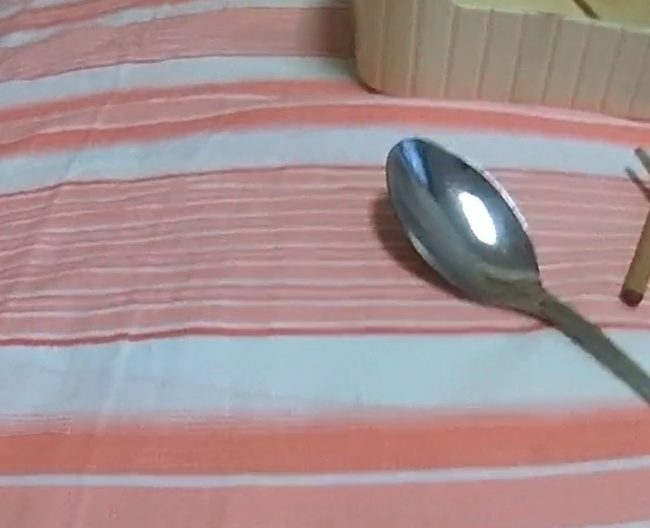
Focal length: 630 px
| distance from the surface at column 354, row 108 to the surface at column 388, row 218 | 7.7 cm |
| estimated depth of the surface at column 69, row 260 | 19.7 cm |
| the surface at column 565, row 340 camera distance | 16.5 cm |
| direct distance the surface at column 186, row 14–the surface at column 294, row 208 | 22.5 cm |
